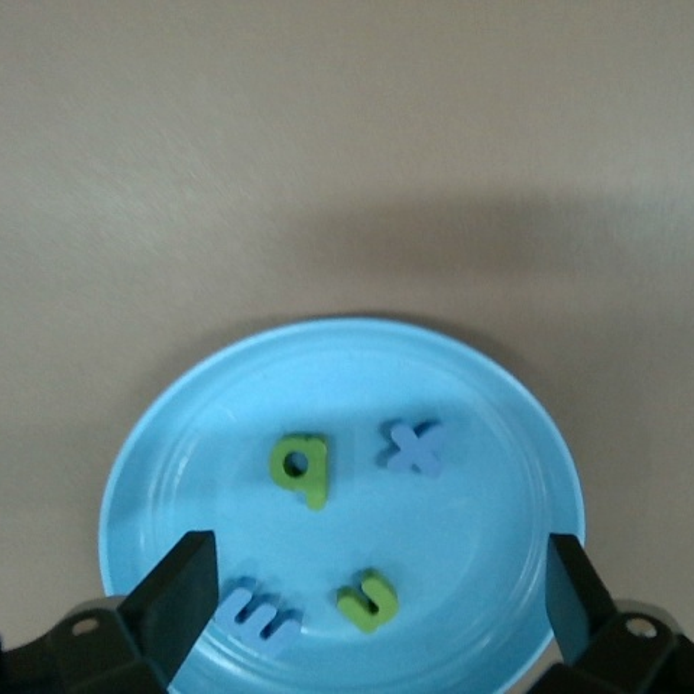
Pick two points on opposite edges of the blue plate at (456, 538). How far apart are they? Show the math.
Physical size: about 19.3 cm
Edges: (103, 506), (581, 506)
Size in pixels = 581 - 103 = 478 px
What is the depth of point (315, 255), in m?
0.23
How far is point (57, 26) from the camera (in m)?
0.20
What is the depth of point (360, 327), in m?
0.21
